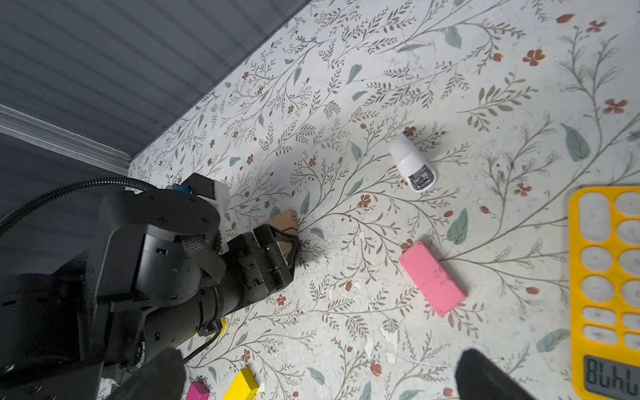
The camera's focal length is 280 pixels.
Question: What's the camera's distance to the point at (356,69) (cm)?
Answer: Roughly 40.1 cm.

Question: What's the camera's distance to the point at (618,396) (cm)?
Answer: Roughly 17.2 cm.

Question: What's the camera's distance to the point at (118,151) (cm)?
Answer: Roughly 85.7 cm.

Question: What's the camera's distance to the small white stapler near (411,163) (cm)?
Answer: Roughly 26.4 cm.

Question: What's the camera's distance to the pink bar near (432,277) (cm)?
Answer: Roughly 25.4 cm.

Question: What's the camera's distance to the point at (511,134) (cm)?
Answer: Roughly 26.2 cm.

